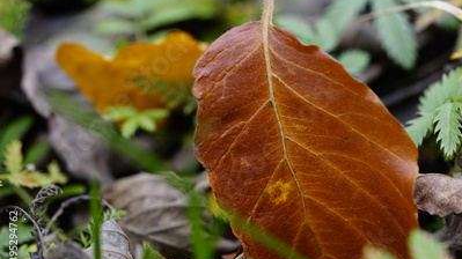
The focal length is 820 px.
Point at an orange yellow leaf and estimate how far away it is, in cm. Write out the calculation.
Location: (131, 71)
Edge pixels: (72, 78), (200, 54)
Apparent span = √((200 − 72)² + (78 − 54)²) = 130 px
Physical span ≈ 4.8 cm
Depth = focal length × physical span / apparent span = 820 × 4.8 / 130 = 30.3 cm
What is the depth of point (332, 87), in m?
0.217
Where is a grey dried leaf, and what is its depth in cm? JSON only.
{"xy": [456, 192], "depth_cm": 21.0}
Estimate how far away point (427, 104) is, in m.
0.236
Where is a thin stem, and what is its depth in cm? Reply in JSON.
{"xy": [461, 17], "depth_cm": 25.0}
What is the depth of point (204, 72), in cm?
21.5
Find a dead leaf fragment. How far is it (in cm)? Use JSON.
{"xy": [302, 155], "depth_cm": 21.2}
